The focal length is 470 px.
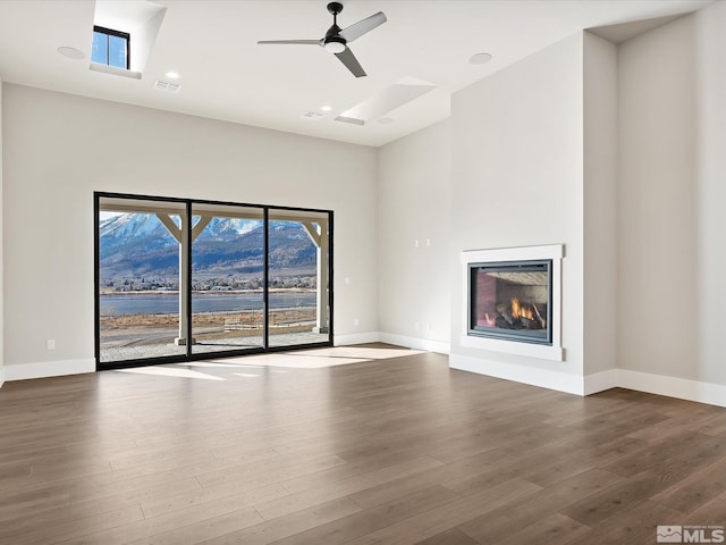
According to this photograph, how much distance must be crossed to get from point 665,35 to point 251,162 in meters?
5.26

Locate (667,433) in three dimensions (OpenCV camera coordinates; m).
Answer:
(2.18, 1.15, 3.33)

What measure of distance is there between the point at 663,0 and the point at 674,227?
195cm

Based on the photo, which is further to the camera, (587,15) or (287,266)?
(287,266)

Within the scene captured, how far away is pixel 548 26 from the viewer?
4316mm

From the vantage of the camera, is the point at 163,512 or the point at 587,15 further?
the point at 587,15

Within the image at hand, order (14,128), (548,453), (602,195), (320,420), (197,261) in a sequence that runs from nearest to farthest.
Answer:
1. (548,453)
2. (320,420)
3. (602,195)
4. (14,128)
5. (197,261)

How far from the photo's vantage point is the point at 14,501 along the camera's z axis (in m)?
2.38

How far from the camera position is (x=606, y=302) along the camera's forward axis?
463 cm

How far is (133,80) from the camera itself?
5355 millimetres

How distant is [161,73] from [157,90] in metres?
0.51

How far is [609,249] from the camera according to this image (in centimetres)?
467

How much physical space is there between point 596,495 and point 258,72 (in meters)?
4.95

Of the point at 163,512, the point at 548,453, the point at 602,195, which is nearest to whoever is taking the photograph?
the point at 163,512

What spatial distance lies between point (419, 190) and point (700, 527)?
5.87 metres

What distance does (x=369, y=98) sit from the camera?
6.48 metres

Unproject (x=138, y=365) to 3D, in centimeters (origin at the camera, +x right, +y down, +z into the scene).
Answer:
(-293, 121, 611)

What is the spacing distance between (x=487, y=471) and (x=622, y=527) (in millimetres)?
749

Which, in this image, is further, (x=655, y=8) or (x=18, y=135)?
(x=18, y=135)

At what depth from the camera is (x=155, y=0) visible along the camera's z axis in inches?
150

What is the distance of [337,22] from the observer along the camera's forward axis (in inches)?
168

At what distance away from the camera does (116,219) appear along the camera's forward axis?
20.2 ft

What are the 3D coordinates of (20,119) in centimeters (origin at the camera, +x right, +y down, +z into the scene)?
(-400, -178, 546)
